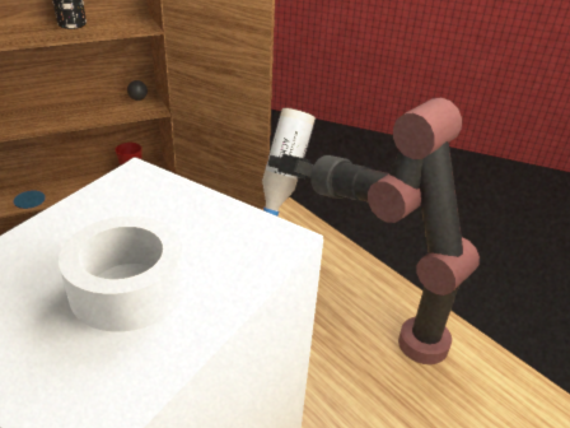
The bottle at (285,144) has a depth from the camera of 1.012 metres.
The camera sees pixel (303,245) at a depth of 0.605 metres.
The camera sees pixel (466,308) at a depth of 2.282 metres.
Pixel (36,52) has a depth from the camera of 1.726 metres.
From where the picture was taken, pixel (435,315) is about 0.900 metres away.
